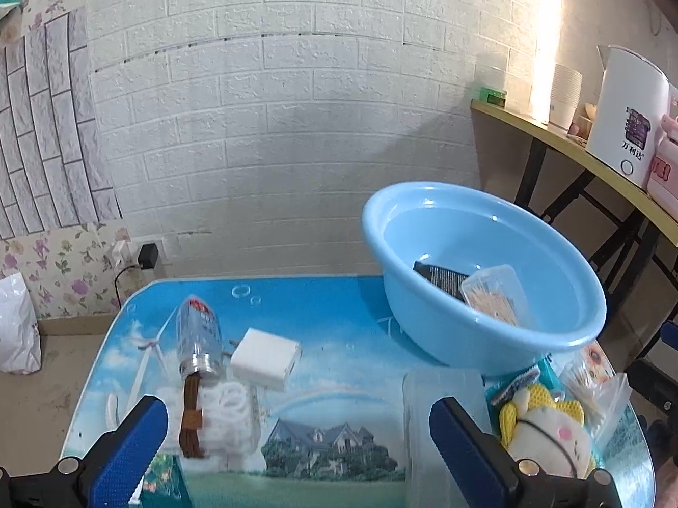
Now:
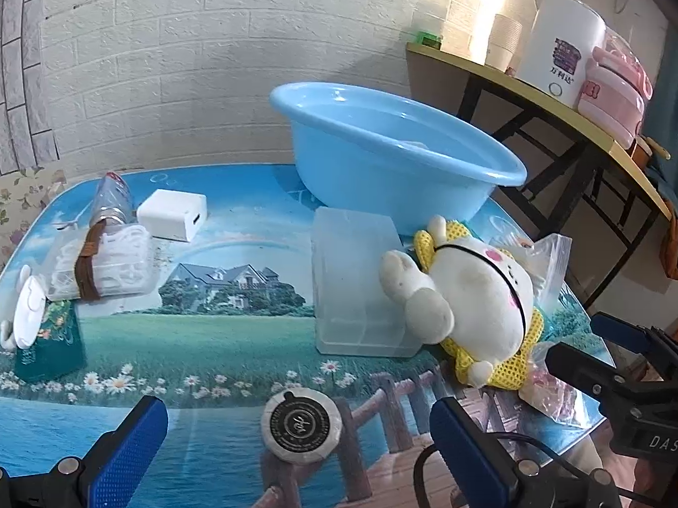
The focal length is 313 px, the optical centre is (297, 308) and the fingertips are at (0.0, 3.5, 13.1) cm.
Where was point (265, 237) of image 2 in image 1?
[359, 388]
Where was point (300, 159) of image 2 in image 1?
[392, 300]
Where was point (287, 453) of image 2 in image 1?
out of view
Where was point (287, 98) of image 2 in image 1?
[378, 224]
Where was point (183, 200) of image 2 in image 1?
[278, 349]
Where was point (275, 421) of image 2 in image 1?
out of view
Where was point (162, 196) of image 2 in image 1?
[255, 341]
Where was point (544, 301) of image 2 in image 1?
[600, 439]
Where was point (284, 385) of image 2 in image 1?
out of view
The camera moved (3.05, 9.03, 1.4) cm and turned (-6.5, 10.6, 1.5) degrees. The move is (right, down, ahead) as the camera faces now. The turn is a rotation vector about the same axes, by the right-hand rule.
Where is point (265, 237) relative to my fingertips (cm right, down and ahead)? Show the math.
In image 1: (359, 388)
Lens distortion: small
Corrected for the turn = (359, 388) rotated by (6.5, -10.6, -1.5) degrees = (301, 349)
Shift in y = 349 − 237 = 112 px
Pixels from centre = 349 − 308 = 41 px
Depth = (focal length × move down − pixels from centre × move ahead) / shift = (313 × 9.03 − 41 × 1.4) / 112 = (2826.39 − 57.4) / 112 = 2768.99 / 112 = 24.7 cm
Right of the camera = (x − centre x) × depth / focal length = (265 − 297) × 24.7 / 313 = -2.5 cm
Down from the camera = (y − centre y) × depth / focal length = (237 − 308) × 24.7 / 313 = -5.6 cm
From the fingertips = (right, down, depth) − fingertips = (-2.5, -5.6, 24.7) − (0.0, 3.5, 13.1) = (-2.5, -9.1, 11.6) cm
Between the fingers? no
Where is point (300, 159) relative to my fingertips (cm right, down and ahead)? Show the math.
In image 1: (392, 300)
Lens distortion: too large to triangulate
Depth by eye ≈ 25.9 cm
Right of the camera ≈ 0.3 cm
Down from the camera ≈ -13.4 cm
From the fingertips = (right, down, depth) − fingertips = (0.3, -13.4, 25.9) − (0.0, 3.5, 13.1) = (0.3, -16.9, 12.8) cm
Between the fingers? no
